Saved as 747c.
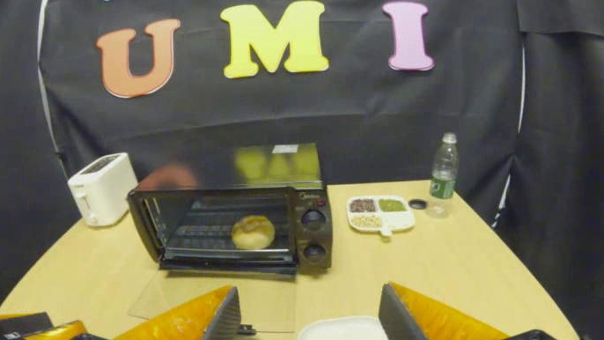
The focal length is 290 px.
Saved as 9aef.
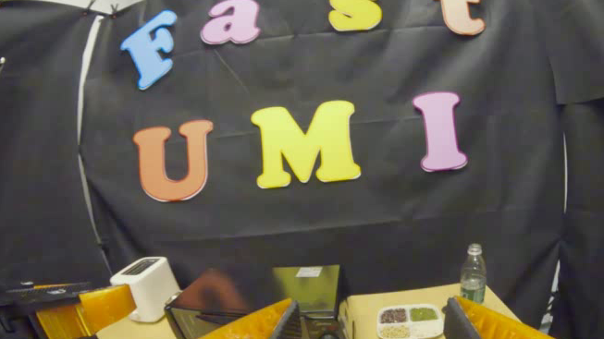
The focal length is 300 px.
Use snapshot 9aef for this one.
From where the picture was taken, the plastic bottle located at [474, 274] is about 21.2 in away.
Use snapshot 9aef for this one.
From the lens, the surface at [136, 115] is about 39.1 in away.
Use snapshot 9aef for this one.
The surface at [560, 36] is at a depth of 27.8 in.
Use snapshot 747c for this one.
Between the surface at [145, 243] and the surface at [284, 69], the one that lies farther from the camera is the surface at [284, 69].
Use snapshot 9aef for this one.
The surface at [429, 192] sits 37.1 in from the camera.
